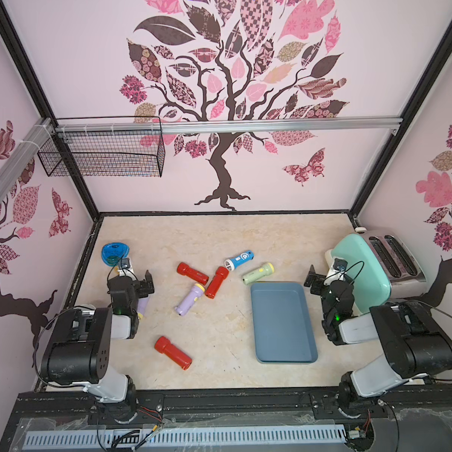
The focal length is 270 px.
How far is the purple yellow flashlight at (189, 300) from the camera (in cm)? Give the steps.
Endpoints: (176, 314), (202, 285)
Actual size ~ 12.9 cm
Size in the image = sqrt((202 - 176)**2 + (314 - 285)**2) = 39 px
Distance = focal length * actual size / size in the image = 270 * 12.9 / 39 = 89.3 cm
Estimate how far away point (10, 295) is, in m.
0.76
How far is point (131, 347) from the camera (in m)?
0.85
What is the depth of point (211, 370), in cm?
81.9
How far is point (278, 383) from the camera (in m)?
0.80
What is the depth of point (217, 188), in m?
1.20
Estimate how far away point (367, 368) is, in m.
0.60
